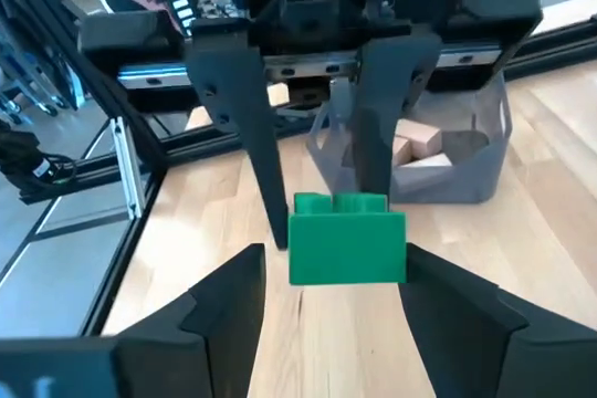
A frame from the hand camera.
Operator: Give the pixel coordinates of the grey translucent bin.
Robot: 470,166
